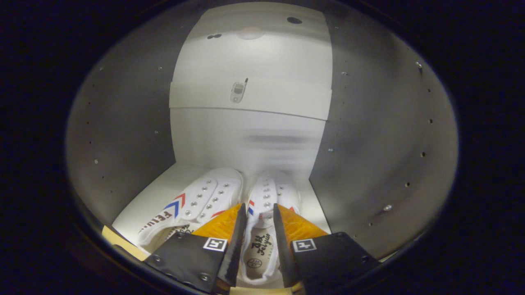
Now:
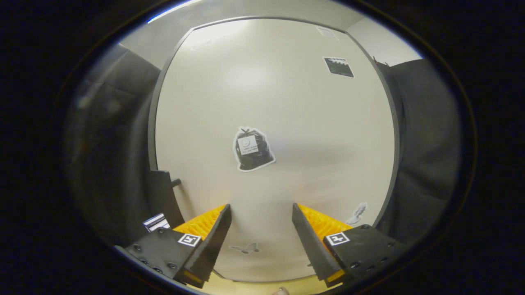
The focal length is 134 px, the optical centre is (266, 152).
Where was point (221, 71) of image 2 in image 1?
out of view
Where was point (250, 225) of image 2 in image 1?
out of view
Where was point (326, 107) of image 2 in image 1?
out of view
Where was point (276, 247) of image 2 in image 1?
out of view
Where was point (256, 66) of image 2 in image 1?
out of view
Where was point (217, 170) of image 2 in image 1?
out of view
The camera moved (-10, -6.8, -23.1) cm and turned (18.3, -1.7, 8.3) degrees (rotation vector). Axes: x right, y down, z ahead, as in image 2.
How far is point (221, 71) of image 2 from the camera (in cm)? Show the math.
Same point in image 1: out of view, so can't triangulate
Estimated depth: about 14.0 cm
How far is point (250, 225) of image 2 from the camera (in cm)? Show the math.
Same point in image 1: out of view, so can't triangulate
Estimated depth: about 14.9 cm
